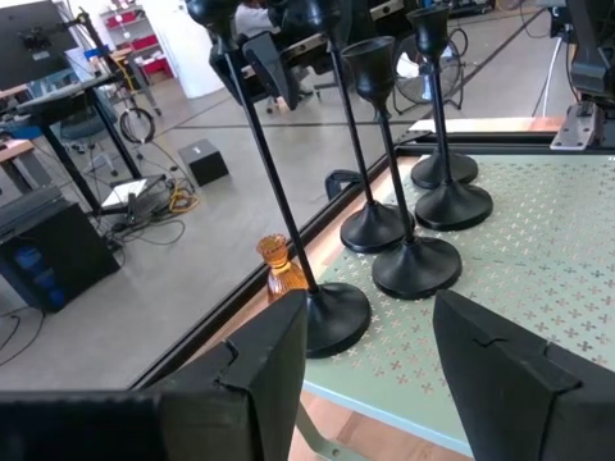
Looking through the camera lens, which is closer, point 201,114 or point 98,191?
point 98,191

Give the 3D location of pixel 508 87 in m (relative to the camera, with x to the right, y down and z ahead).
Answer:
(1.594, -1.137, 3.194)

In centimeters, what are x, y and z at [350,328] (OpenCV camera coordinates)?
(2.9, 6.5, 27.3)

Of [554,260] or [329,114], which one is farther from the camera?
[329,114]

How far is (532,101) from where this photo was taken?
111.80 inches

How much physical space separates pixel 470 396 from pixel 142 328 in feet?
7.567

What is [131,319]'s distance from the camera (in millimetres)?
2261

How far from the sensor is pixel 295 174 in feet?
10.358

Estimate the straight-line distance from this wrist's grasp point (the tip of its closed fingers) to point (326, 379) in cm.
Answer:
16.4

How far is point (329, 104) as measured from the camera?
4.329 m

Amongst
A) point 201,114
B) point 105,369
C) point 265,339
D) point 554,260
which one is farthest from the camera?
point 201,114

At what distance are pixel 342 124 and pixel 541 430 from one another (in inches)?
150.70

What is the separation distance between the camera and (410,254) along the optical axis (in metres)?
0.306

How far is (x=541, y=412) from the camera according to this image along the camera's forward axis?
0.058m

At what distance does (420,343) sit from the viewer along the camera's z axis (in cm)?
25.5

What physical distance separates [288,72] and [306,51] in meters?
0.025

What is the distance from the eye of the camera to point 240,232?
2700mm

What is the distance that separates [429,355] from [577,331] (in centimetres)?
8.5

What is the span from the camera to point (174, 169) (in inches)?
147.16

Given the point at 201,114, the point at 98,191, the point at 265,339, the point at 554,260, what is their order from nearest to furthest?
the point at 265,339 < the point at 554,260 < the point at 98,191 < the point at 201,114

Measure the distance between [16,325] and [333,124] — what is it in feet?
9.185

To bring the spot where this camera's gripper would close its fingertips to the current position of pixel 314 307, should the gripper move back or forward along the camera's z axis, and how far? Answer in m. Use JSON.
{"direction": "forward", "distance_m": 0.174}

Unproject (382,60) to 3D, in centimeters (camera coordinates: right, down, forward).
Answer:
(4.3, -9.8, 23.6)

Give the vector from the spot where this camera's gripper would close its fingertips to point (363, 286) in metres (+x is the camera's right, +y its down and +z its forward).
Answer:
(0.026, 0.023, 0.208)

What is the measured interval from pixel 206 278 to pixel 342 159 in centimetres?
140.5

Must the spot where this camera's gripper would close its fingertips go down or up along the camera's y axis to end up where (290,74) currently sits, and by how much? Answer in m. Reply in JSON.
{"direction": "up", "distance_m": 0.154}

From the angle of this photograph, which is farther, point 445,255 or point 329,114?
point 329,114
